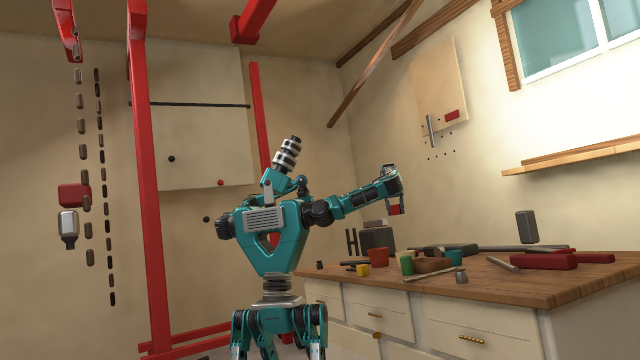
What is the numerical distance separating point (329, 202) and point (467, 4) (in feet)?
9.62

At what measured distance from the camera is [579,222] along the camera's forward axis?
9.246ft

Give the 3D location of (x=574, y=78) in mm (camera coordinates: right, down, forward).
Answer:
(1870, -746, 2781)

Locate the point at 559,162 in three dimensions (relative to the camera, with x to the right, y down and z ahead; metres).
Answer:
(1.686, -0.123, 2.663)

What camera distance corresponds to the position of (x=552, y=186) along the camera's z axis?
9.761ft

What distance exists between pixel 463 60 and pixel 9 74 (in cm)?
445.5

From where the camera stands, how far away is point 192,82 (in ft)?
14.42

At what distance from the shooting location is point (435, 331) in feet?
4.57

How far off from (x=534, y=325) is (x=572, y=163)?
6.844ft

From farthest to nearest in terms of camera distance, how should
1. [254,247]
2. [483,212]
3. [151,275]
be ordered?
1. [483,212]
2. [151,275]
3. [254,247]

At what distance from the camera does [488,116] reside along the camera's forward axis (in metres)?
3.44

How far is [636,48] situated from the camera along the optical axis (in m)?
2.44

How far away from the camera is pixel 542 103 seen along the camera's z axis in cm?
300.0

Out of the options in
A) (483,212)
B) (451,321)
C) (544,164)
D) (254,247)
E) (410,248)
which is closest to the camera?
(451,321)

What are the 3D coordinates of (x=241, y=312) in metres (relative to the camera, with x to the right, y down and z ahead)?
(-0.322, 0.544, 1.554)

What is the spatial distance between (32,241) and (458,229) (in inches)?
163.41

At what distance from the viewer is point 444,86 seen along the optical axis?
3787 millimetres

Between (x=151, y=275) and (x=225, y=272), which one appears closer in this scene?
(x=151, y=275)

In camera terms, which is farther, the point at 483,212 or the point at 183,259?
the point at 183,259

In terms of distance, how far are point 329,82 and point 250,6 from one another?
7.402 feet

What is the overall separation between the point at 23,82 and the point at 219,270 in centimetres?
276.7

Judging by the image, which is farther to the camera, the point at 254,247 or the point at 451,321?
the point at 254,247

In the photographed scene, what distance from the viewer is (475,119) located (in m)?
3.56
